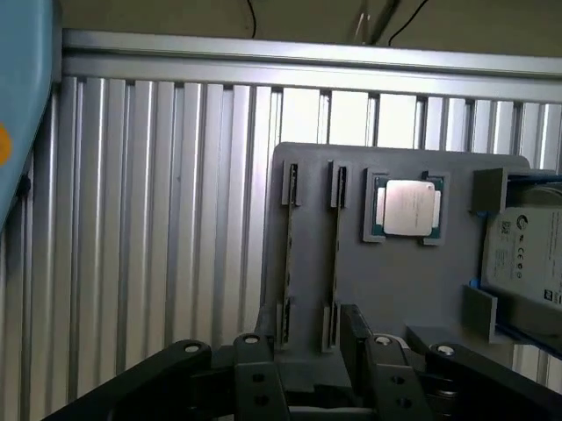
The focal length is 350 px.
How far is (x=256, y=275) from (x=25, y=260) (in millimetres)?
196

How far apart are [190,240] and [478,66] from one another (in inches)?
10.89

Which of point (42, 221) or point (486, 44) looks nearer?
point (42, 221)

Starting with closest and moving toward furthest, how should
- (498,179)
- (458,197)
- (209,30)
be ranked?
1. (498,179)
2. (458,197)
3. (209,30)

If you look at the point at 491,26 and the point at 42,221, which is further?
the point at 491,26

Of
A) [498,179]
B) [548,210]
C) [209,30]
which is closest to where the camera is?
[548,210]

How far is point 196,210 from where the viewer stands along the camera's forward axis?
0.287 m

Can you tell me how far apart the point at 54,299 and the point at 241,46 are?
262 millimetres

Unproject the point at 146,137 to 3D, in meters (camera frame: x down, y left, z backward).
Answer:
(-0.064, 0.110, -0.284)

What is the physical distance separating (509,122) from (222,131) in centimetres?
23.8

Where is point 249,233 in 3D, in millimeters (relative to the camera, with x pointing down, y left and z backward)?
(16, 25, -286)

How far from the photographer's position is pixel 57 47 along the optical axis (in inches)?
9.77

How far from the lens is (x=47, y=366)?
28.9 centimetres

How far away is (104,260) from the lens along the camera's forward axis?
0.941 feet

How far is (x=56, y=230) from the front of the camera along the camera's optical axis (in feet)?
0.939

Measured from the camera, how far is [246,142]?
285 millimetres

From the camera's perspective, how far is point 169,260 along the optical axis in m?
0.288

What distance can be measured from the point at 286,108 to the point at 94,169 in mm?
167

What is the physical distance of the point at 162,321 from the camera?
288 millimetres

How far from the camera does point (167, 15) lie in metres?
1.113

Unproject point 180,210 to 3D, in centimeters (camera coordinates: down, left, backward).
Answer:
(-0.3, 8.3, -28.6)

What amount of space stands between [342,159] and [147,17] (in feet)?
3.726

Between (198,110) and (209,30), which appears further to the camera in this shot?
(209,30)
